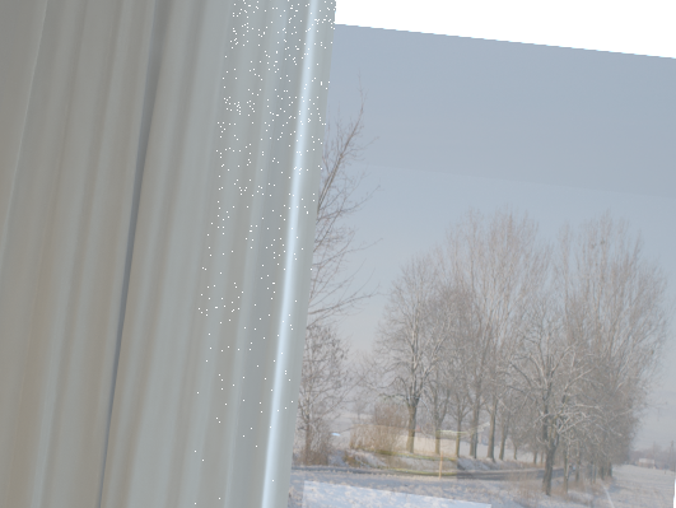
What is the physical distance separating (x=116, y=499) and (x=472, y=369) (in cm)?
85

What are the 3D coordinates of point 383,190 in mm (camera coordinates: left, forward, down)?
(-105, 2629, -148)

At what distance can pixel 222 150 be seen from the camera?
8.00 feet

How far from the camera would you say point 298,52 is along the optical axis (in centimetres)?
248

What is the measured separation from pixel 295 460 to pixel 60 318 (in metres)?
0.62

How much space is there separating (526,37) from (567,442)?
0.93m

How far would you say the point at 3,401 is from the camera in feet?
7.89

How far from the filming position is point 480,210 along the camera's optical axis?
8.63ft

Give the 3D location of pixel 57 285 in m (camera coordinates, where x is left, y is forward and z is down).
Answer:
(0.61, 2.41, 0.07)

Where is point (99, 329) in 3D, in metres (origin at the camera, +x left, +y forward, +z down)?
(0.52, 2.42, 0.16)

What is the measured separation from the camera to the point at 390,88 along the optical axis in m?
2.65

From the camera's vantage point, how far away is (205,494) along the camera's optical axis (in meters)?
2.37

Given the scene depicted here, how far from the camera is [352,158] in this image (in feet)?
8.63

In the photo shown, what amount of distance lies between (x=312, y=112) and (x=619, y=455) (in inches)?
40.5

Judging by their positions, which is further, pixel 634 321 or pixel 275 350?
pixel 634 321

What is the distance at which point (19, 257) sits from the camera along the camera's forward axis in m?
2.44

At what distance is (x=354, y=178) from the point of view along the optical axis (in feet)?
8.62

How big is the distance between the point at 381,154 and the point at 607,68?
56cm

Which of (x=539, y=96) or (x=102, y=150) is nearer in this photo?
(x=102, y=150)

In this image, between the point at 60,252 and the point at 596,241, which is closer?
the point at 60,252

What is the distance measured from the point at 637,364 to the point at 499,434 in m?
0.35
